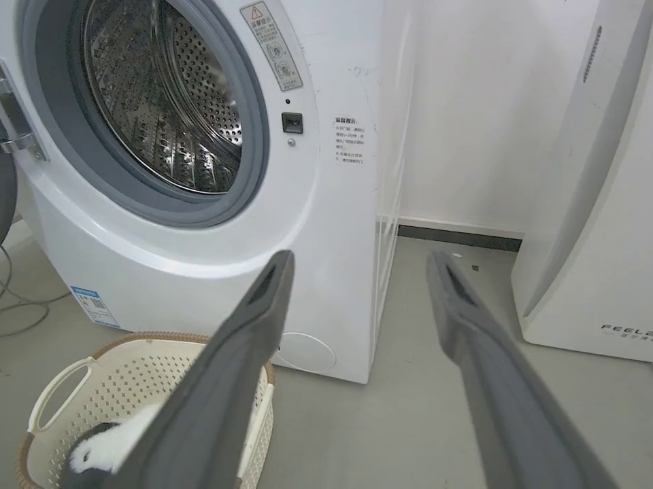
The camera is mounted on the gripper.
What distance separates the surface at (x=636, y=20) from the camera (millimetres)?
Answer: 346 mm
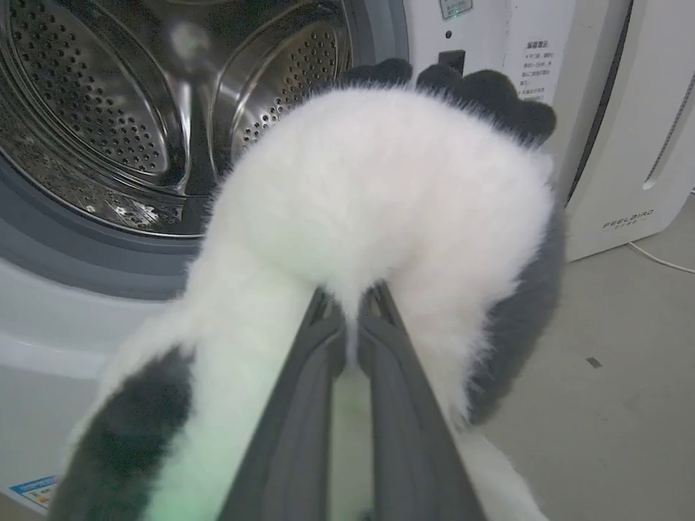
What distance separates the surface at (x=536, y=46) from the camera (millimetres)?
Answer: 262 mm
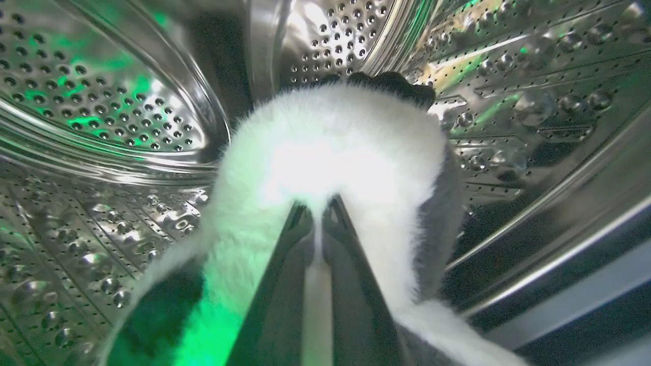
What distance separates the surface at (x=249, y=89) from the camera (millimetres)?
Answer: 316 mm
